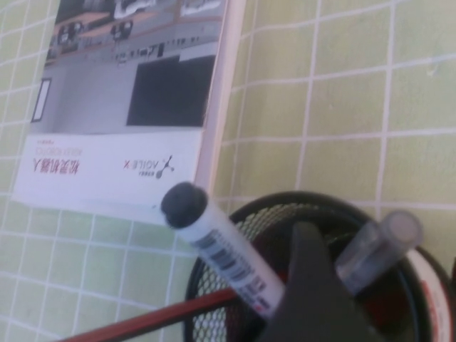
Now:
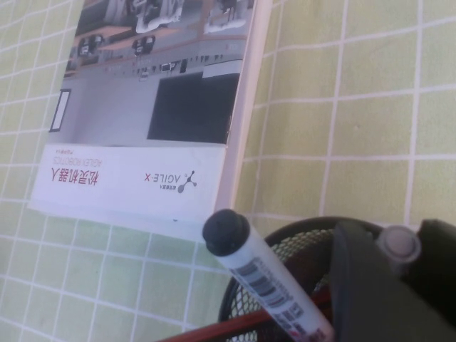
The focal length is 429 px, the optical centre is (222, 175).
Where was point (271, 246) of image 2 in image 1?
[235, 223]
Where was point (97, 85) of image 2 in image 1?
[76, 73]
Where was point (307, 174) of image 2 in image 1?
[284, 156]
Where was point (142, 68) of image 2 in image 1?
[121, 54]
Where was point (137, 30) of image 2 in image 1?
[116, 16]
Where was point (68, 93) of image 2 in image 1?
[48, 82]
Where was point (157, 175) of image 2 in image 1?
[136, 162]
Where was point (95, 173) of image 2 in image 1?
[76, 162]
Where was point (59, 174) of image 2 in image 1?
[41, 164]
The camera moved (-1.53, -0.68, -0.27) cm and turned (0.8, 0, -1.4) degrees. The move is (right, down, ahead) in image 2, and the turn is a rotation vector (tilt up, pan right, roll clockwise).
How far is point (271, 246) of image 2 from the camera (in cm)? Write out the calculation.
Same point in image 1: (235, 223)
Lens distortion: small
Without the rotation = (235, 223) rotated by (-0.8, 0, 1.4) degrees = (234, 229)
Shift in x = 234 − 271 = -37 px
Pixels from centre = 234 − 222 = 12 px
Depth = (focal length × move right − pixels from centre × move ahead) ÷ shift = (429 × (-1.53) − 12 × (-0.27)) ÷ (-37) = (-656.37 − (-3.24)) ÷ (-37) = -653.13 ÷ (-37) = 17.7 cm
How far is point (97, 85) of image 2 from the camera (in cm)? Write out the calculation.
Same point in image 1: (76, 73)
Lens distortion: small
Without the rotation = (76, 73) rotated by (-0.8, 0, 1.4) degrees = (79, 76)
Shift in x = 79 − 97 = -18 px
Pixels from centre = 79 − 222 = -143 px
Depth = (focal length × move right − pixels from centre × move ahead) ÷ shift = (429 × (-1.53) − (-143) × (-0.27)) ÷ (-18) = (-656.37 − 38.61) ÷ (-18) = -694.98 ÷ (-18) = 38.6 cm
